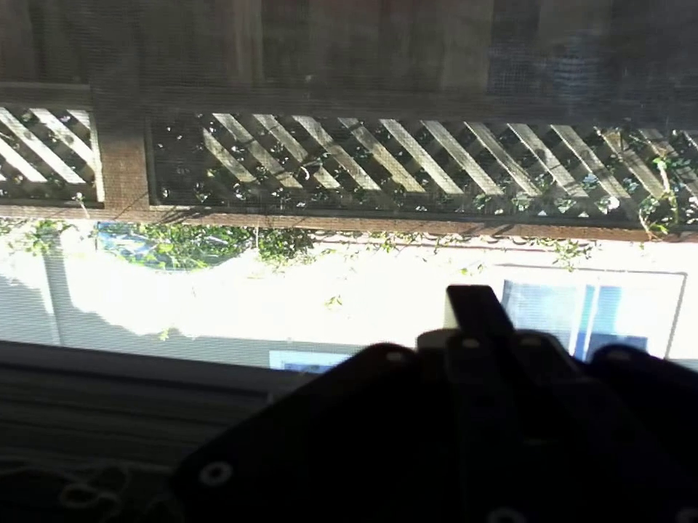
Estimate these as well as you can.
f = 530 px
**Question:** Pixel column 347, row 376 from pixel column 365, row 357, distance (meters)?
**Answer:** 0.009 meters

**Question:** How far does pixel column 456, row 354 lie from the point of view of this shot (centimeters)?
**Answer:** 12.1 centimeters

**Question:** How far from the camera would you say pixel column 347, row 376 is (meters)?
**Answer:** 0.112 meters

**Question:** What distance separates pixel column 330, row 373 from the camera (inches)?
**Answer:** 4.5 inches

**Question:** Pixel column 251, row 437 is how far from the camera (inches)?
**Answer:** 3.7 inches

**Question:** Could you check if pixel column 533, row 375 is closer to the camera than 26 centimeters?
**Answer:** yep

